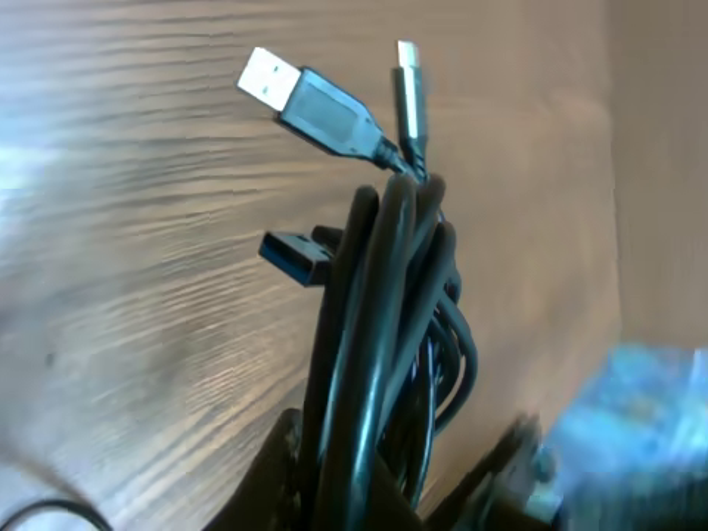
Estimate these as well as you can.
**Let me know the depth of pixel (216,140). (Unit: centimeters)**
27.6cm.

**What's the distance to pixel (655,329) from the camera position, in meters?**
About 0.864m from the camera.

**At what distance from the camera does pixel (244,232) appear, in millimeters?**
About 293mm from the camera.

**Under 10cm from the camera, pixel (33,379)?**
No

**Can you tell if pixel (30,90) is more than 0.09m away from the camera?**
Yes

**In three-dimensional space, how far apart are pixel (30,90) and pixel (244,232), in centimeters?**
Looks like 13.0cm.

